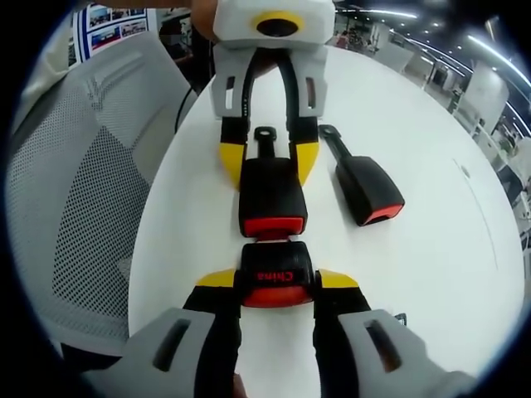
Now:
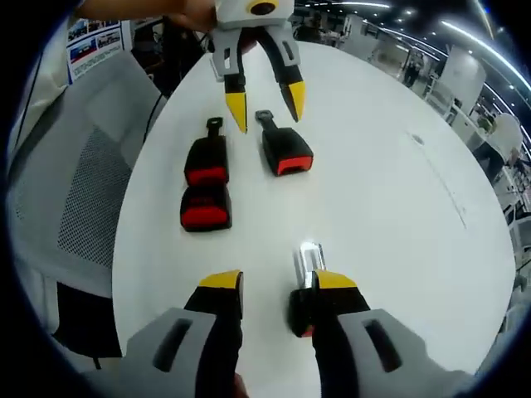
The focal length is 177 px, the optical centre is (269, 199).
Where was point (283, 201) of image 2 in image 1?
[366, 261]
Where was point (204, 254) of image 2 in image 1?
[268, 333]
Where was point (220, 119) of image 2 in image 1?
[272, 130]
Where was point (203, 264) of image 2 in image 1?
[267, 346]
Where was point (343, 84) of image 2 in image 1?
[393, 100]
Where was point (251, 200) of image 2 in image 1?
[330, 259]
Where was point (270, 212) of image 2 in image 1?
[352, 276]
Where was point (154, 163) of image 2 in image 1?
[183, 183]
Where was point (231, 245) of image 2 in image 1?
[306, 321]
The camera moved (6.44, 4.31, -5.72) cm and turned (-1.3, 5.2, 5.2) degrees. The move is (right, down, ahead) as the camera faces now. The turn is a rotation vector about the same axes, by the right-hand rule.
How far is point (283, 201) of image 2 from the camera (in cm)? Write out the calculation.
Match in image 1: (366, 261)
Lens distortion: too large to triangulate
Estimated depth ≈ 20.4 cm
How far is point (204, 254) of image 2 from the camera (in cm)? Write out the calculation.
Match in image 1: (268, 333)
Lens distortion: too large to triangulate
Estimated depth ≈ 16.4 cm
